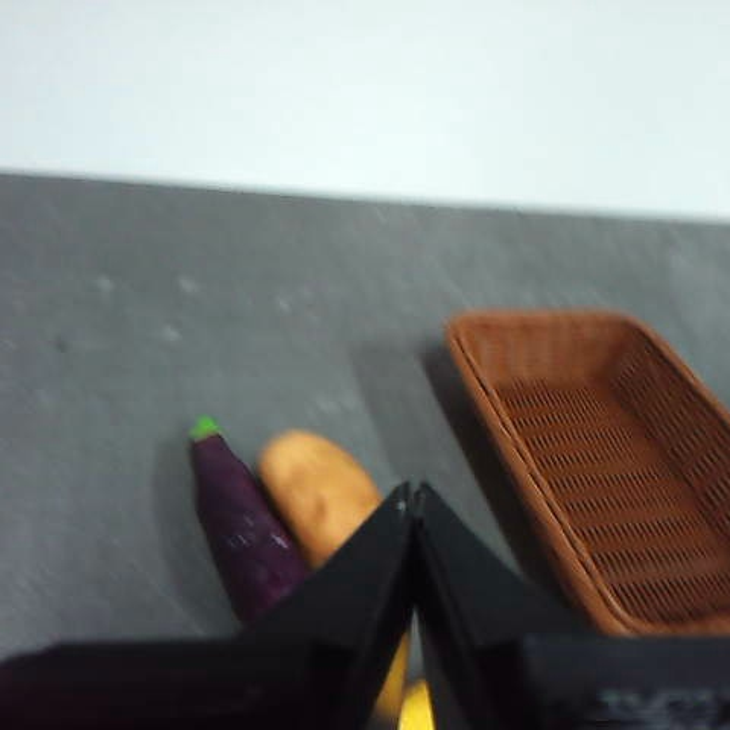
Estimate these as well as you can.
If the camera pans steadily, which direction, right or left, keeps the basket seen at x=672, y=531 in view the longest? Right
If the basket seen at x=672, y=531 were slid sideways to the farther side edge of the photo, which edge would it reach, left or right? Left
Would the eggplant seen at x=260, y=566 survive a crop that discards everything to the left of the gripper? No
